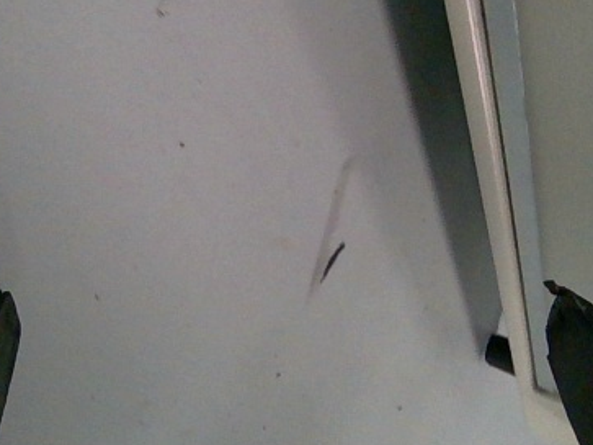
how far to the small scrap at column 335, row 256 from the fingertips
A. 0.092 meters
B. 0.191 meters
A
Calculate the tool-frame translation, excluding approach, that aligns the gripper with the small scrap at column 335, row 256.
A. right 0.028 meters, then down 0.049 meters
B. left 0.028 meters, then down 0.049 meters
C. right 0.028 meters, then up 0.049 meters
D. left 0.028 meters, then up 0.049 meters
A
